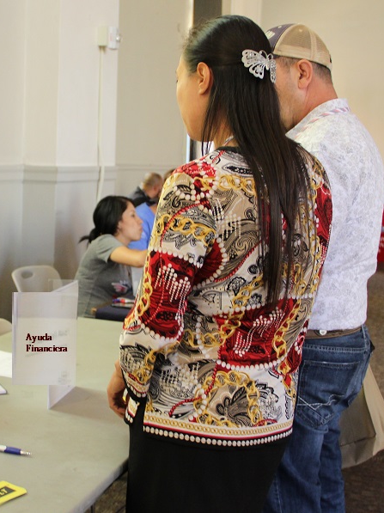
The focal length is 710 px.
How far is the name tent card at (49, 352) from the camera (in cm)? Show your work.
Opposite edges: (52, 290), (49, 408)
Physical size ≈ 29.7 cm
Size in the image = √((52 − 49)² + (408 − 290)²) = 118 px
Distance = focal length × physical size ÷ size in the image = 710 × 29.7 ÷ 118 = 178.7 cm
